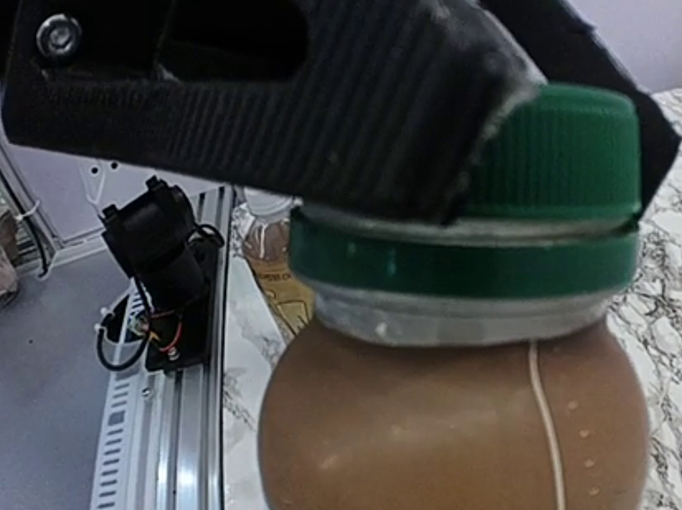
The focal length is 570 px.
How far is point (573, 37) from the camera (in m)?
0.086
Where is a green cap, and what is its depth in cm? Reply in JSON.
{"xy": [558, 165], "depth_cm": 5.1}
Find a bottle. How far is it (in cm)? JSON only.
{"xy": [456, 421], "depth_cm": 5.4}
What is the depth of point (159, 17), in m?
0.070
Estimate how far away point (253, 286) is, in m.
0.576
